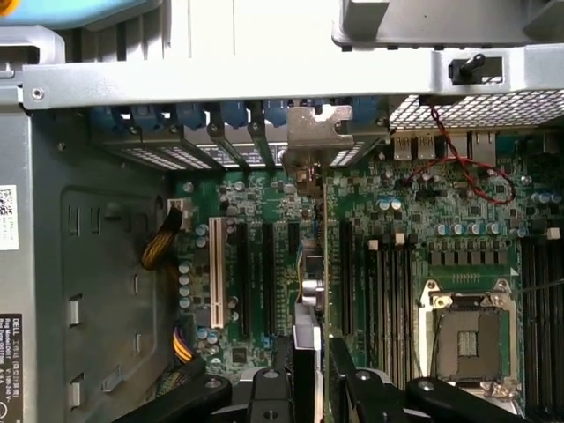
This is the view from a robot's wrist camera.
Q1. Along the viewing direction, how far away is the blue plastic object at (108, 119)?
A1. The depth is 161 mm.

